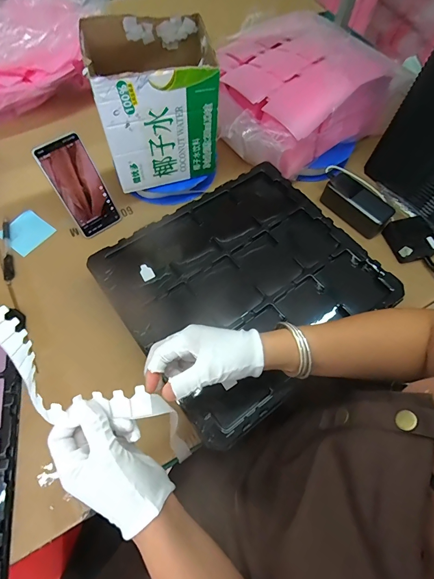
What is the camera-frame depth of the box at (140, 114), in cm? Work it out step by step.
Edges: (147, 17), (147, 190)
Real size across the view ≈ 29.7 cm
Size in pixels = 190 - 17 = 173 px
Focal length ≈ 320 px
Distance = focal length · real size / size in pixels = 320 · 29.7 / 173 = 54.9 cm
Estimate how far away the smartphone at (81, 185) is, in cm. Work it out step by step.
Edges: (52, 141), (105, 230)
Real size across the view ≈ 17.9 cm
Size in pixels = √((105 - 52)² + (230 - 141)²) = 104 px
Distance = focal length · real size / size in pixels = 320 · 17.9 / 104 = 55.1 cm
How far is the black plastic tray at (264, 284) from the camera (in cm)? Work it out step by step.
Edges: (187, 420), (398, 279)
Real size across the view ≈ 40.5 cm
Size in pixels = √((398 - 187)² + (420 - 279)²) = 254 px
Distance = focal length · real size / size in pixels = 320 · 40.5 / 254 = 51.0 cm
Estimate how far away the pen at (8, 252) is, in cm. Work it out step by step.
Edges: (3, 221), (10, 282)
Real size across the view ≈ 11.1 cm
Size in pixels = √((10 - 3)² + (282 - 221)²) = 61 px
Distance = focal length · real size / size in pixels = 320 · 11.1 / 61 = 58.2 cm
